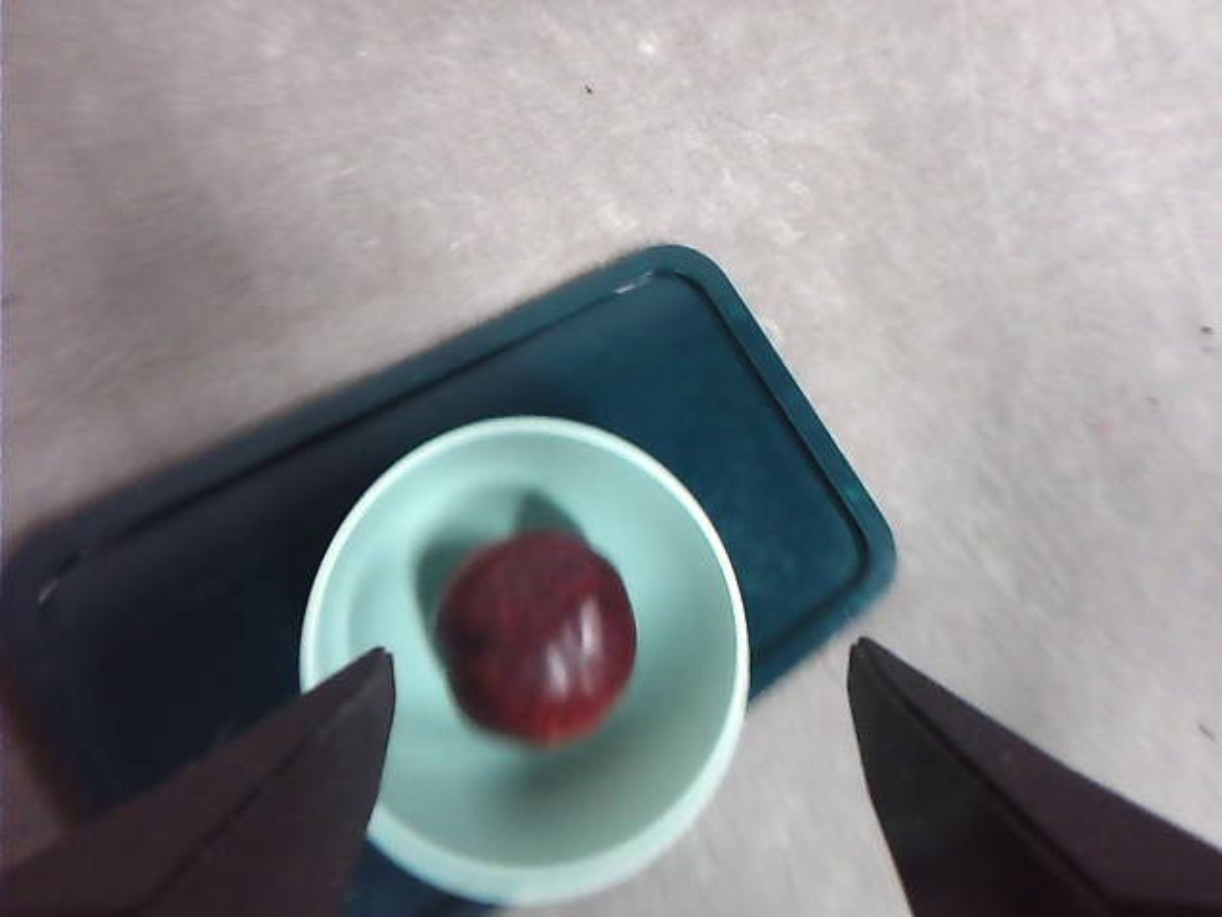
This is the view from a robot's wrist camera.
A gripper closing on the plum needs an opening of about 55 millimeters.
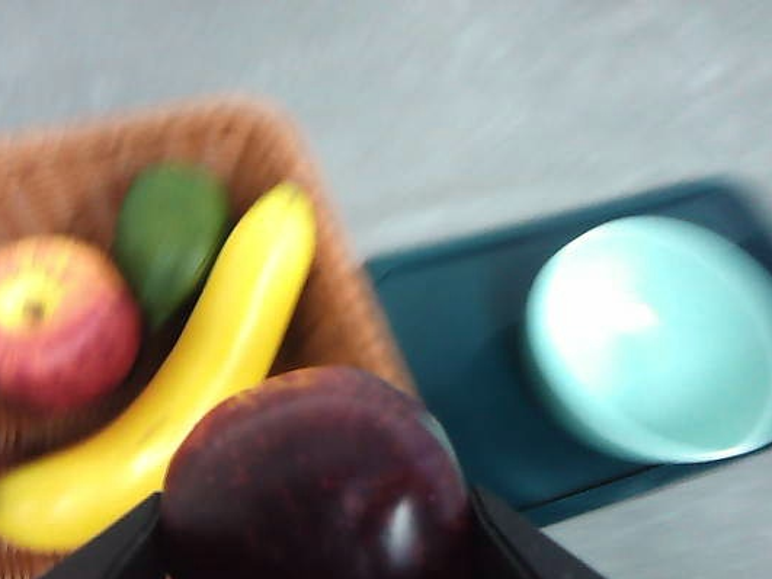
A gripper closing on the green fruit needs an opening of about 47 millimeters.
